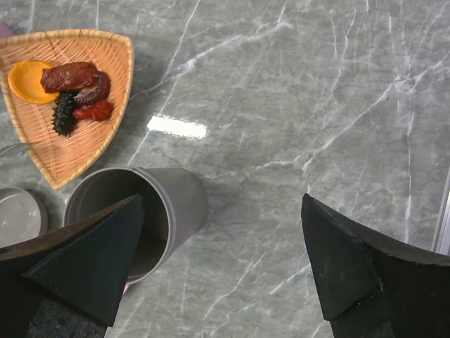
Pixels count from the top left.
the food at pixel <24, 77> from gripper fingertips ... 0.39 metres
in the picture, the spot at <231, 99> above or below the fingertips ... above
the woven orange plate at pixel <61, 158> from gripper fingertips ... 0.34 metres
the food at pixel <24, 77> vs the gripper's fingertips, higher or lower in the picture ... higher
